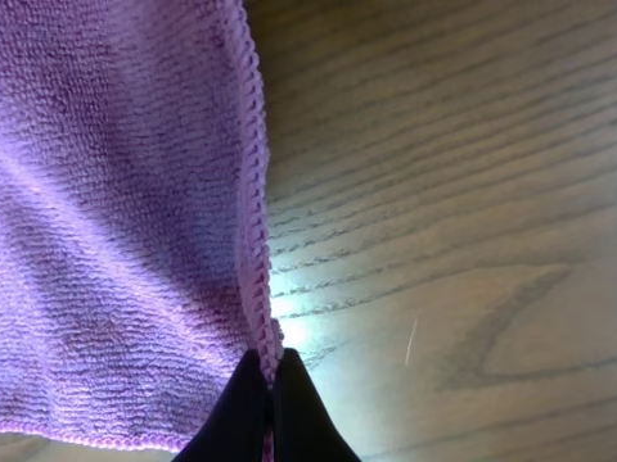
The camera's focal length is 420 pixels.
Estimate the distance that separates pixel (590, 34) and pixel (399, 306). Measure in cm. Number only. 9.6
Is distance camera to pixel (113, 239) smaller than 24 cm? yep
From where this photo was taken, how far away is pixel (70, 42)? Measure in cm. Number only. 9.7
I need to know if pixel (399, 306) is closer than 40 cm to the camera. yep
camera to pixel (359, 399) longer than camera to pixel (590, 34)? yep
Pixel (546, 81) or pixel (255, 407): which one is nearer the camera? pixel (255, 407)
